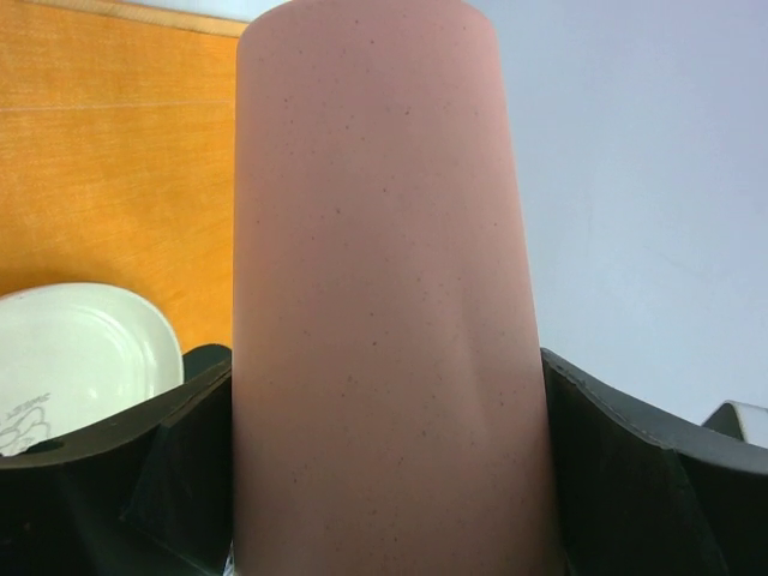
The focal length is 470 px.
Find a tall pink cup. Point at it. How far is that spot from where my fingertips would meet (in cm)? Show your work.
Where the fingertips would meet: pixel (393, 349), depth: about 14.9 cm
Tall pink cup: pixel (384, 300), depth: about 8.5 cm
Ahead = object depth - fingertip depth = 8.5 - 14.9 = -6.4 cm
Right of the fingertips: about -0.2 cm
Down from the fingertips: about -1.7 cm
Distance = sqrt(ahead^2 + right^2 + down^2) = sqrt((-6.4)^2 + (-0.2)^2 + (-1.7)^2) = 6.6 cm
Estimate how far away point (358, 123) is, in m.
0.092
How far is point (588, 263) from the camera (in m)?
0.671
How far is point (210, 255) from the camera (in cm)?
37.2
